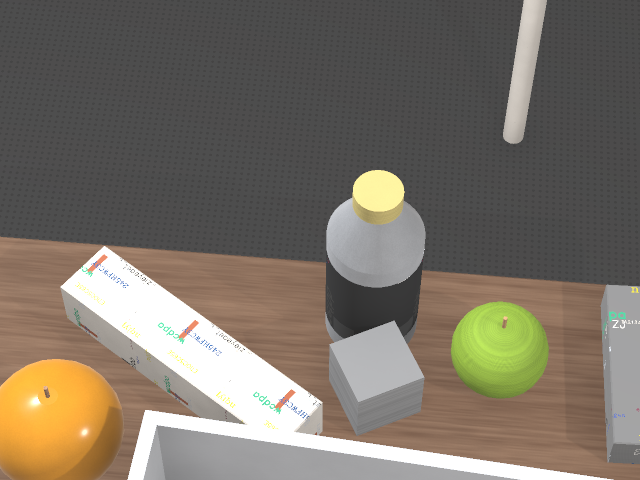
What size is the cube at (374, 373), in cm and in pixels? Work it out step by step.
True size ~ 6.0 cm
Opposite edges: (359, 333), (393, 421)
Size in pixels = sqrt((393 - 359)**2 + (421 - 333)**2) = 94 px
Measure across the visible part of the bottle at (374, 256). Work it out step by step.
True size ~ 5.8 cm
Opposite edges: (326, 255), (423, 257)
Size in pixels = sqrt((423 - 326)**2 + (257 - 255)**2) = 97 px
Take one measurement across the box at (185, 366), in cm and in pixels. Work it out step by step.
True size ~ 5.4 cm
Opposite edges: (167, 392), (215, 325)
Size in pixels = sqrt((215 - 167)**2 + (392 - 325)**2) = 82 px
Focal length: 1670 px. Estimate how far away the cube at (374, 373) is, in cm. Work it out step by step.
Distance = focal length * true size / size in pixels = 1670 * 6.0 / 94 = 106.6 cm
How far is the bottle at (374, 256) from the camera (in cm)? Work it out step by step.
Distance = focal length * true size / size in pixels = 1670 * 5.8 / 97 = 99.9 cm
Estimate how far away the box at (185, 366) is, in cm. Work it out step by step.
Distance = focal length * true size / size in pixels = 1670 * 5.4 / 82 = 110.0 cm
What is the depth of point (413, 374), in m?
1.017
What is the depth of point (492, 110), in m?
2.299
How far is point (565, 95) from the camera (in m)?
2.314
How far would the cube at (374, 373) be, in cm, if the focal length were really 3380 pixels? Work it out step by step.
Distance = focal length * true size / size in pixels = 3380 * 6.0 / 94 = 215.7 cm
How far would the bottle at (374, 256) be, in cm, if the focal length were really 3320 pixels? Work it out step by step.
Distance = focal length * true size / size in pixels = 3320 * 5.8 / 97 = 198.5 cm
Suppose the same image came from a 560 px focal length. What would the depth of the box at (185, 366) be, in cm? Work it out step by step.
Distance = focal length * true size / size in pixels = 560 * 5.4 / 82 = 36.9 cm
